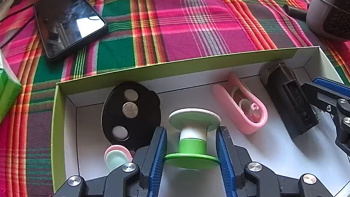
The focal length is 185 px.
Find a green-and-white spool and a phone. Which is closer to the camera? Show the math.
Green-and-white spool: pixel (193, 136), depth ≈ 10.6 cm
Phone: pixel (70, 22), depth ≈ 17.2 cm
Comparison: 10.6 < 17.2
Closer: green-and-white spool
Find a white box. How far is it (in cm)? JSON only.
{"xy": [296, 54], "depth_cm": 15.7}
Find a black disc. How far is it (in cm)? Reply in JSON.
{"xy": [131, 112], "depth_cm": 11.0}
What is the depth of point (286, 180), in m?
0.071
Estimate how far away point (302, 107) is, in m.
0.133
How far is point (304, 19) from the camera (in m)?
0.247
